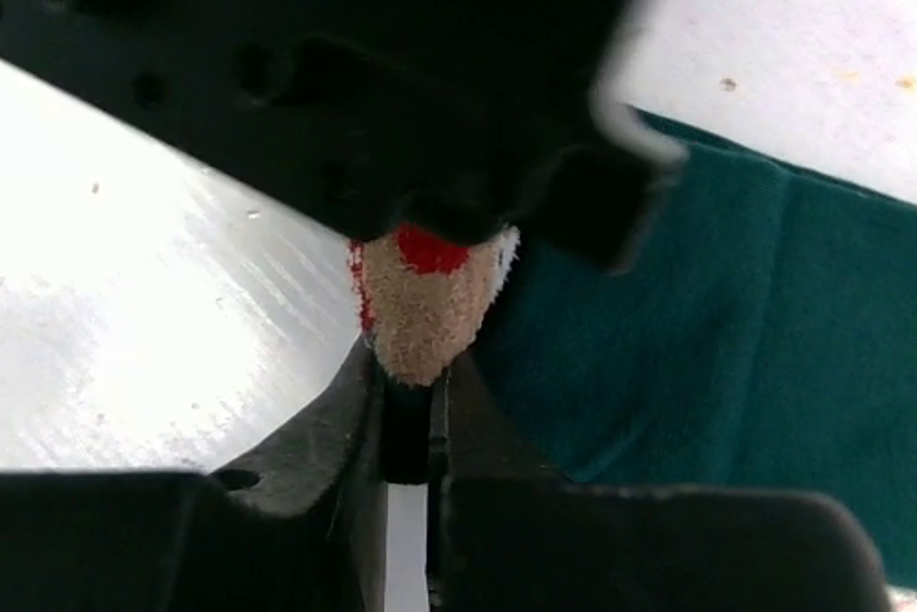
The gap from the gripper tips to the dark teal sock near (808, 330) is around 9 centimeters.
